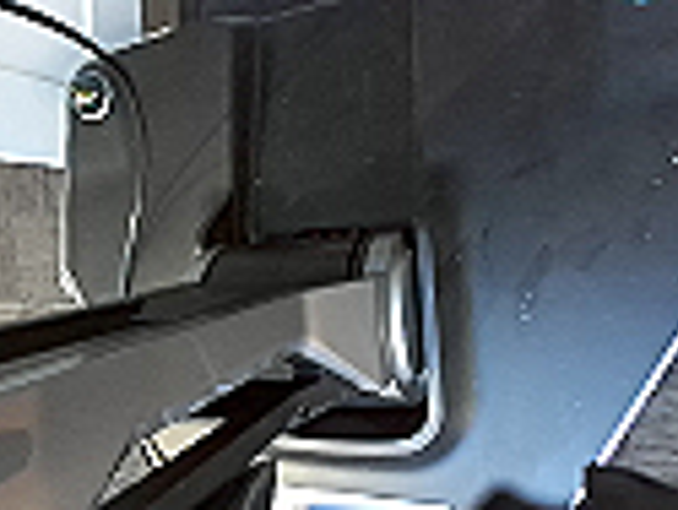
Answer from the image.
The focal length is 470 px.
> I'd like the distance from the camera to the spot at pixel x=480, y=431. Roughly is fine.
38 centimeters
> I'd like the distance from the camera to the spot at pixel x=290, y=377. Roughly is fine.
28 centimeters
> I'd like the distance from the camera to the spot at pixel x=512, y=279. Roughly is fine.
38 centimeters
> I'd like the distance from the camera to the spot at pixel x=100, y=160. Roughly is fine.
54 centimeters
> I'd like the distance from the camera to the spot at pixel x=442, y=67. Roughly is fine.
41 centimeters
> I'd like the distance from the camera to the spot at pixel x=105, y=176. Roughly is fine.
54 centimeters
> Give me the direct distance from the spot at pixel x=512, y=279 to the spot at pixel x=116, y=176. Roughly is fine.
43 centimeters
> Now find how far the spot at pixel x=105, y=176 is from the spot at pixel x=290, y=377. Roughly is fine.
39 centimeters
